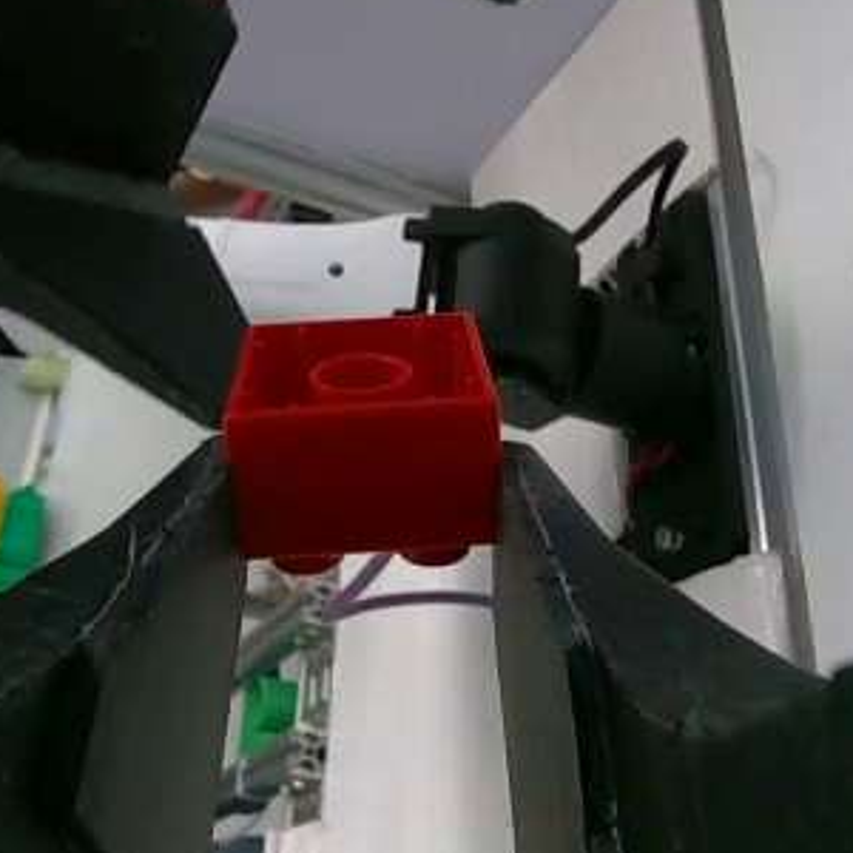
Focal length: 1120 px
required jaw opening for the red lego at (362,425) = 3.1 cm.
